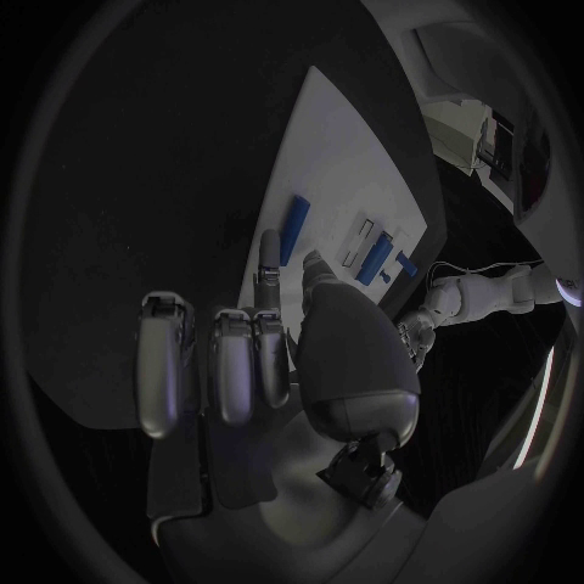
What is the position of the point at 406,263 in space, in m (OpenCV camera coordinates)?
(0.223, -0.042, 0.258)

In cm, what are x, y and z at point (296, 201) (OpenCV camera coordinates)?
(0.6, -5.6, 11.9)

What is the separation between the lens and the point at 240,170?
0.330ft

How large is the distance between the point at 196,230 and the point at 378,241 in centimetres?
20.1

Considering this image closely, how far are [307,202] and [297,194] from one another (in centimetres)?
1.3

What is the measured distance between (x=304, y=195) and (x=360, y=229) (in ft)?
0.288

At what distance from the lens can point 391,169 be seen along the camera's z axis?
6.00 inches

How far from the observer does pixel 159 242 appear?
0.100 m

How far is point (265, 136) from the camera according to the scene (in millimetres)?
94

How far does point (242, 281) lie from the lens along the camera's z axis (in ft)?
0.512

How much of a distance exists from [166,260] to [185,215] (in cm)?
3.6

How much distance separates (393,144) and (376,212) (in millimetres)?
72

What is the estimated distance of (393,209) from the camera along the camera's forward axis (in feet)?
0.646

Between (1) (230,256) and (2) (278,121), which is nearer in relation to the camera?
(2) (278,121)

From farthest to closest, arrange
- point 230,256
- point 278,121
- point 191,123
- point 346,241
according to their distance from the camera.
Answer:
point 346,241 > point 230,256 > point 278,121 > point 191,123

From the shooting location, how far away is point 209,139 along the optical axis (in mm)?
80

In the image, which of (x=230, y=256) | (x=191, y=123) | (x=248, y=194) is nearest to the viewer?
(x=191, y=123)

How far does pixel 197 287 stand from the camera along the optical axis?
0.454 ft

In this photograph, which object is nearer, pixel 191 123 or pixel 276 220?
pixel 191 123

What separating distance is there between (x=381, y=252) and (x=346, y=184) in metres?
0.090

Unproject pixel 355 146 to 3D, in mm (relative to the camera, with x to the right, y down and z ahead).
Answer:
(62, -106, 120)

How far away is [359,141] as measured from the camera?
11.8cm

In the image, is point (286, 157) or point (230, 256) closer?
point (286, 157)
